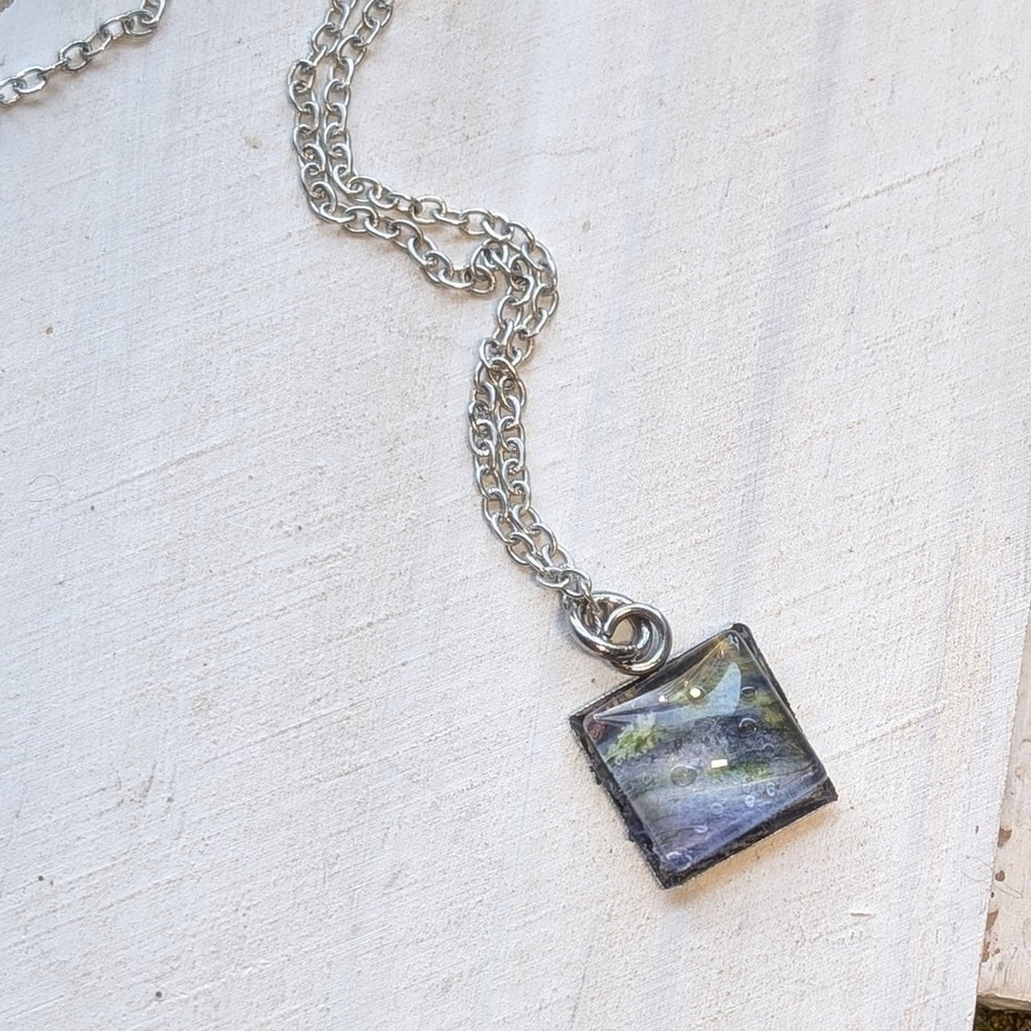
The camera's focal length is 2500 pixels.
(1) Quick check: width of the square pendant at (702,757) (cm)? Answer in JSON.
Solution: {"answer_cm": 1.7}
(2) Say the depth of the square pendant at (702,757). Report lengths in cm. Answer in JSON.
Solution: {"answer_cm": 20.0}
